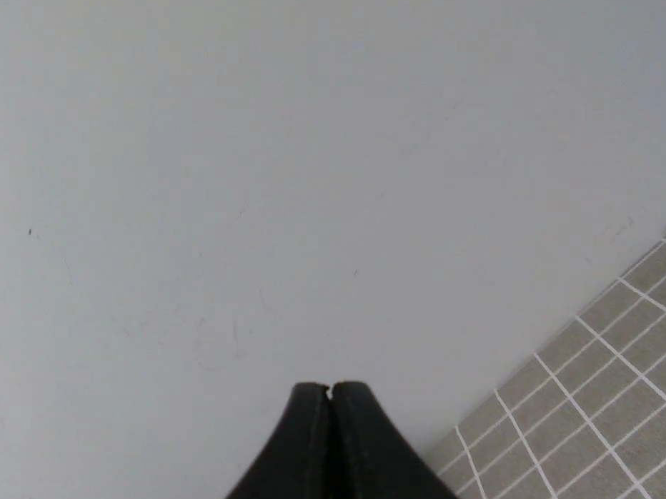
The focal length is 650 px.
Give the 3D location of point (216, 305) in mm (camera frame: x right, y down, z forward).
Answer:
(-102, 49, 560)

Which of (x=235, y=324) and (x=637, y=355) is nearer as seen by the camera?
(x=637, y=355)

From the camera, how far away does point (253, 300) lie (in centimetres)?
56.0

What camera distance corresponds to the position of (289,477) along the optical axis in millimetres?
81

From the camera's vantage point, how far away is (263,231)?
0.542 meters

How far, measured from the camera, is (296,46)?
0.502m

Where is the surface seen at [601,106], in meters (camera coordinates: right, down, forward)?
(0.213, -0.113, 0.528)

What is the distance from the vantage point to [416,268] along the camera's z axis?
1.834 ft

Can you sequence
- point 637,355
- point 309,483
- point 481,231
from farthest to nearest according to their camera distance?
point 481,231 > point 637,355 > point 309,483

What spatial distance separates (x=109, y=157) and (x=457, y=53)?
0.286 metres

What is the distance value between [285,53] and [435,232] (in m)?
0.190

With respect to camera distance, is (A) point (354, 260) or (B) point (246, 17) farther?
(A) point (354, 260)

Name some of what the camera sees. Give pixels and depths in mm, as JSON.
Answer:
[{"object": "tablecloth", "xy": [639, 395], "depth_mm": 442}]

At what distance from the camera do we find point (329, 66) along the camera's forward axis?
20.00 inches

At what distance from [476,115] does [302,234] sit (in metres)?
0.170

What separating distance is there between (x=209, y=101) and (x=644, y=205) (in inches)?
14.48

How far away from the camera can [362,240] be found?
0.549 metres

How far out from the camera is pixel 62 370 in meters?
0.570
